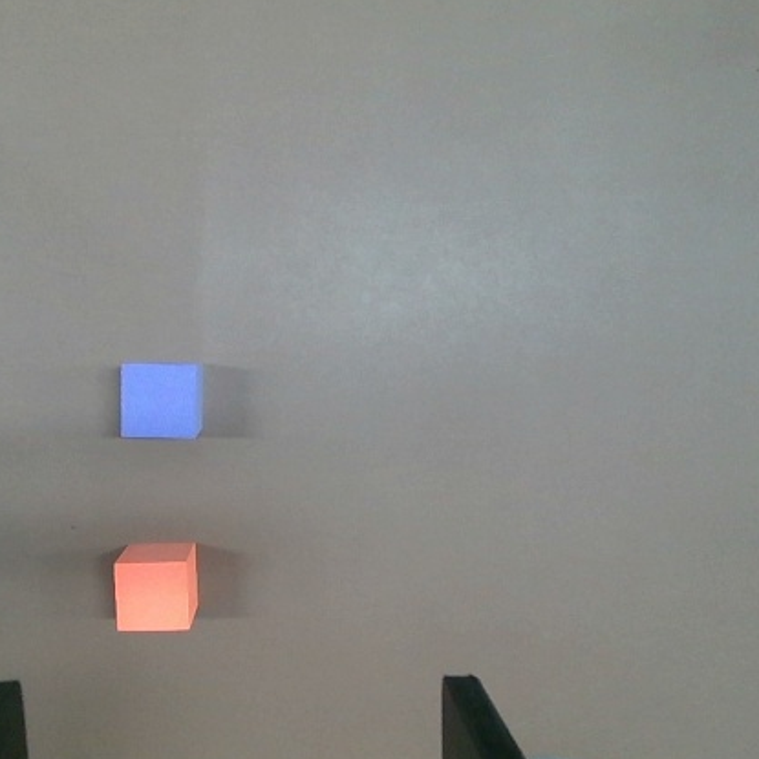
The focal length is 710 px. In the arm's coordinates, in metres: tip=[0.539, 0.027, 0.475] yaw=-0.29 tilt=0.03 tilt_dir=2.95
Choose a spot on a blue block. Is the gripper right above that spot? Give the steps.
Blue block: pixel (160, 392)
Spot straight below the gripper: (277, 436)
Gap right in the picture ≈ -0.092 m
Gap up in the picture ≈ 0.046 m
Picture right, in the arm's axes = (cos(yaw), sin(yaw)) = (cos(-0.29), sin(-0.29)) = (0.958, -0.286)
Picture up, in the arm's axes = (-sin(yaw), cos(yaw)) = (0.286, 0.958)
Move = gap right × picture right + gap up × picture up = -0.092 × (0.958, -0.286) + 0.046 × (0.286, 0.958) = (-0.075, 0.070) m
New position = tip + move = (0.539, 0.027) + (-0.075, 0.070) = (0.464, 0.097) m
Length of the move = √((-0.075)² + 0.070²) = 0.103 m
Lined up (within 0.02 m)? 0.103 ≥ 0.02, so no
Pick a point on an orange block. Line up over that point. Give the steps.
Orange block: pixel (156, 577)
Spot straight below the gripper: (277, 436)
Gap right in the picture ≈ -0.102 m
Gap up in the picture ≈ -0.110 m
Picture right, in the arm's axes = (cos(yaw), sin(yaw)) = (cos(-0.29), sin(-0.29)) = (0.958, -0.286)
Picture up, in the arm's axes = (-sin(yaw), cos(yaw)) = (0.286, 0.958)
Move = gap right × picture right + gap up × picture up = -0.102 × (0.958, -0.286) + (-0.110) × (0.286, 0.958) = (-0.129, -0.076) m
New position = tip + move = (0.539, 0.027) + (-0.129, -0.076) = (0.410, -0.049) m
Length of the move = √((-0.129)² + (-0.076)²) = 0.150 m
Lined up before moving (within 0.02 m)? 0.150 ≥ 0.02, so no
